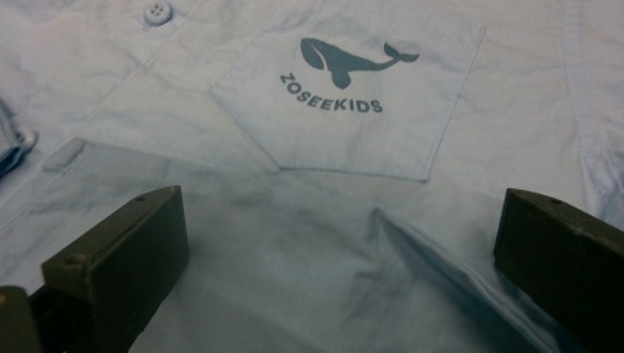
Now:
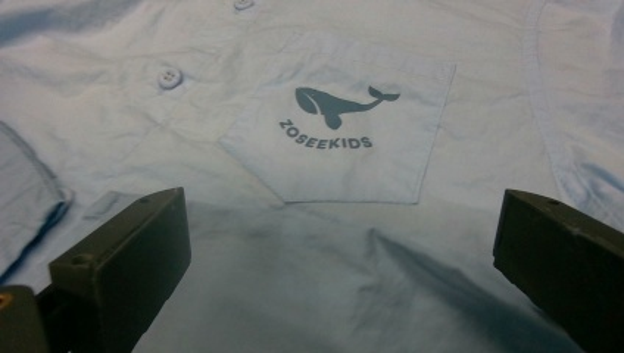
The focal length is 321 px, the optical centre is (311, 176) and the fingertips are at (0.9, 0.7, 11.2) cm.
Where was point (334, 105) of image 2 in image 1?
[344, 61]
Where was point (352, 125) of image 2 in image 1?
[362, 86]
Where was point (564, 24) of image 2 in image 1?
out of view
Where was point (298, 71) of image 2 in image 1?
[305, 18]
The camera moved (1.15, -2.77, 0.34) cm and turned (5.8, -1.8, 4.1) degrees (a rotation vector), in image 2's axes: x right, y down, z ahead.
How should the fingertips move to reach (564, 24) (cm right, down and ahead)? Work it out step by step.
In image 1: out of view, so can't triangulate
Depth by eye ≈ 17.3 cm
Right of the camera ≈ 13.8 cm
Down from the camera ≈ -8.3 cm
Offset = (right, down, depth) - fingertips = (13.8, -8.3, 17.3) - (0.9, 0.7, 11.2) = (12.9, -9.0, 6.1) cm
Would closing now pinch that exact spot? no
